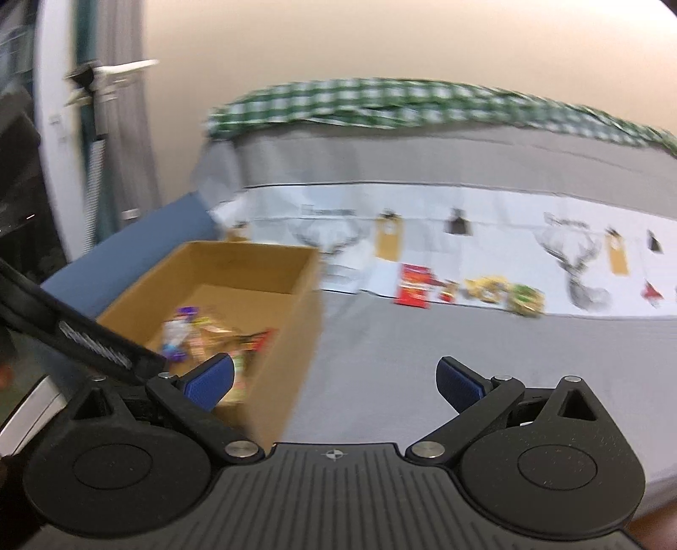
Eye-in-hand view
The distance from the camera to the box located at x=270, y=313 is 0.54m.
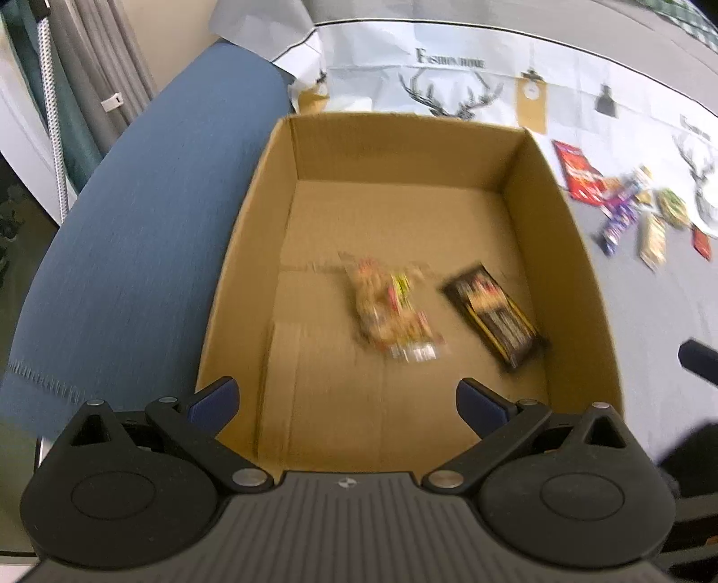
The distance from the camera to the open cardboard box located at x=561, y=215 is 0.25m.
